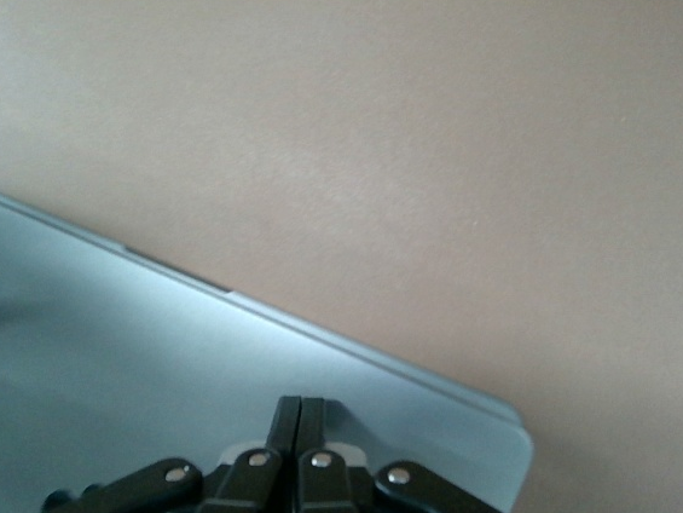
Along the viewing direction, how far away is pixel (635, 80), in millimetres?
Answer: 184 millimetres.
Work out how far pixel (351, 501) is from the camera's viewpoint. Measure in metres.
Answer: 0.096 metres.
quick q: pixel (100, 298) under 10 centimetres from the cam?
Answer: No.
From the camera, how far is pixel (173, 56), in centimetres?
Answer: 21.2 centimetres.
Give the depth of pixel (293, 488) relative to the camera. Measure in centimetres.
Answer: 12.8 centimetres.
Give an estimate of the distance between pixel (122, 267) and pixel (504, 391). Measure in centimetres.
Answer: 15.9 centimetres.
